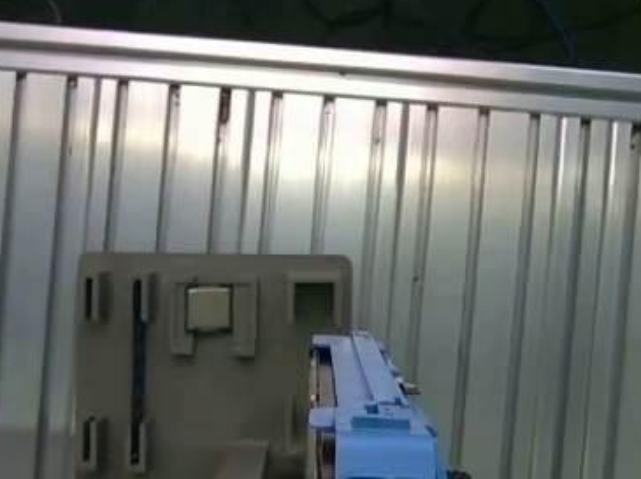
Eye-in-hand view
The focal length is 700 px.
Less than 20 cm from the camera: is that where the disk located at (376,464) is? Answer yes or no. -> yes
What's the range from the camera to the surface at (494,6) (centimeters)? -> Its depth is about 137.0 cm.
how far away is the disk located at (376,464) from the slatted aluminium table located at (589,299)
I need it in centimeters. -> About 45.6 cm, straight-line.
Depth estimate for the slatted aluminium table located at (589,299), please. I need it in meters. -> Roughly 0.536 m from the viewpoint.
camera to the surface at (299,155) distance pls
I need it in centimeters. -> Roughly 53.7 cm.
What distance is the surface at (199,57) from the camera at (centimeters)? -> 53.8 cm, roughly.
